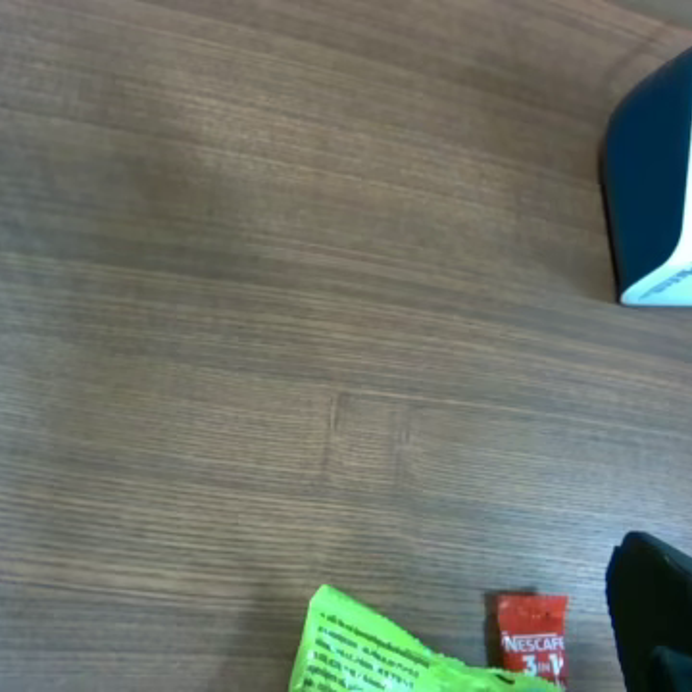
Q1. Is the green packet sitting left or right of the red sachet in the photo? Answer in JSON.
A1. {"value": "left"}

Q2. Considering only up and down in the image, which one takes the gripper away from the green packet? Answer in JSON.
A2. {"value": "up"}

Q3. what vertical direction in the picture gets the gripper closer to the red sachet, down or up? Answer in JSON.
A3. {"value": "down"}

